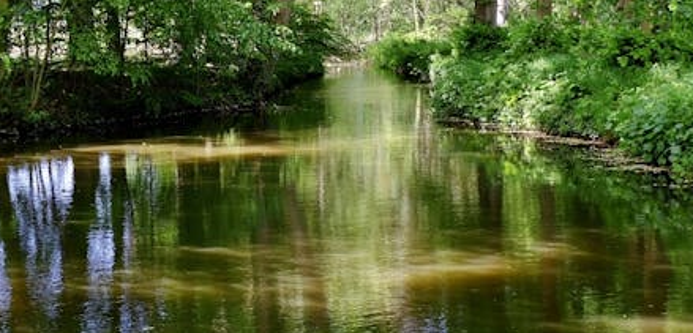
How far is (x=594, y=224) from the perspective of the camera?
10.5 metres

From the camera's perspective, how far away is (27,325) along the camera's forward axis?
7.32 metres

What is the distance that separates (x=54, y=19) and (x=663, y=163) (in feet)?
40.9

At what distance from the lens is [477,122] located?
2131 centimetres

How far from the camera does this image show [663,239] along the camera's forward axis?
32.1 feet

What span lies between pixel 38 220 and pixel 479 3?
19.1 metres

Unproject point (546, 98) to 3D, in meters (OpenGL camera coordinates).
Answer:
(3.39, 1.15, -17.90)

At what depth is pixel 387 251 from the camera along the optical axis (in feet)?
31.1

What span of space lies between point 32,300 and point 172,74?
55.6 feet

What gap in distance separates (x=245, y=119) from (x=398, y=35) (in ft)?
107

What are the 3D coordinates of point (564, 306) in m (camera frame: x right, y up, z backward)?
(1.56, -1.01, -7.55)

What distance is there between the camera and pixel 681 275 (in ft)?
27.5

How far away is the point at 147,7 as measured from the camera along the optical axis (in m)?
21.9

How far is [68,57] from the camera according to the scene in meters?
21.3

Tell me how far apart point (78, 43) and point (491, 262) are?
13585 mm

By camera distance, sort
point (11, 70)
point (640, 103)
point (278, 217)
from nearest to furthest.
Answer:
point (278, 217) → point (640, 103) → point (11, 70)

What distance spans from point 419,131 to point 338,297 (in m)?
12.1

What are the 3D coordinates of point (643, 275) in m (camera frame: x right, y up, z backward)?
(2.37, -0.87, -8.43)

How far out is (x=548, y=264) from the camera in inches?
349

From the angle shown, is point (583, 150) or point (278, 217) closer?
point (278, 217)

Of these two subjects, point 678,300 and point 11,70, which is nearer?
point 678,300

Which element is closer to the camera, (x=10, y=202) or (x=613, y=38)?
(x=10, y=202)

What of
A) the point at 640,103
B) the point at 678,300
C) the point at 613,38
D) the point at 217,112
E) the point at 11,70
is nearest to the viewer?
the point at 678,300
